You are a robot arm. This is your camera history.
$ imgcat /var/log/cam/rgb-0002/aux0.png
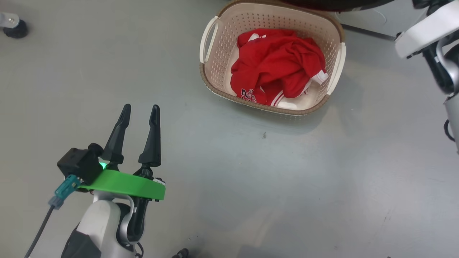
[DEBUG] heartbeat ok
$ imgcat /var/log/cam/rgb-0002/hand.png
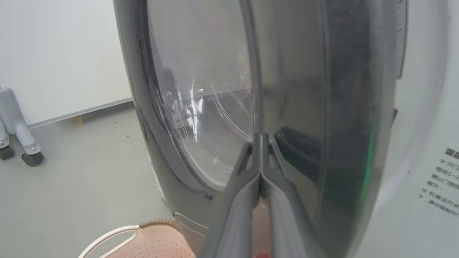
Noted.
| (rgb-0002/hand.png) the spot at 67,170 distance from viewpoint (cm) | 76.6 |
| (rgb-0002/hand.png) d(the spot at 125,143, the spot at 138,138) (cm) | 5.3 |
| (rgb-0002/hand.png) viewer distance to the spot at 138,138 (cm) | 93.6 |
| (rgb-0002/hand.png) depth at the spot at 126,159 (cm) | 82.4 |
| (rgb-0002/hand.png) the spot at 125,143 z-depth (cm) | 89.8 |
